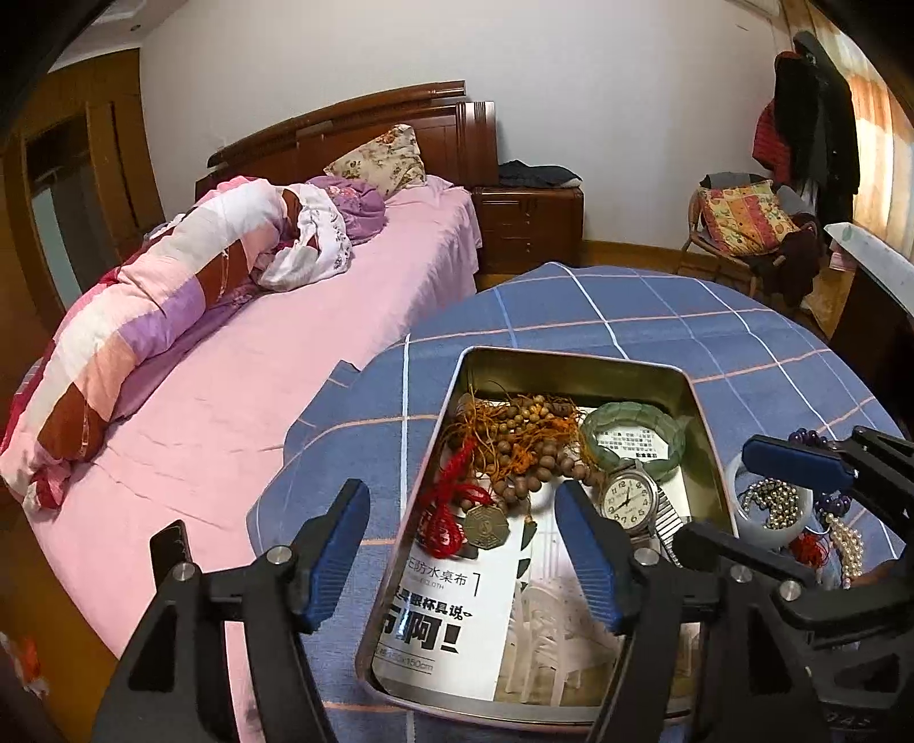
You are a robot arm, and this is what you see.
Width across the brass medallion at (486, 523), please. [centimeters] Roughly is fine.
2 cm
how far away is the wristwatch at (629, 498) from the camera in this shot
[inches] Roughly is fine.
6 in
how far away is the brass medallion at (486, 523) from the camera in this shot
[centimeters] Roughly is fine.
17 cm
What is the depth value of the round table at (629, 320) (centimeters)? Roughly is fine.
31 cm
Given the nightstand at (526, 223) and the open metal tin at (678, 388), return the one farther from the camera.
the nightstand
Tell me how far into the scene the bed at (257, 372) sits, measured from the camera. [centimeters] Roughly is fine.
55 cm
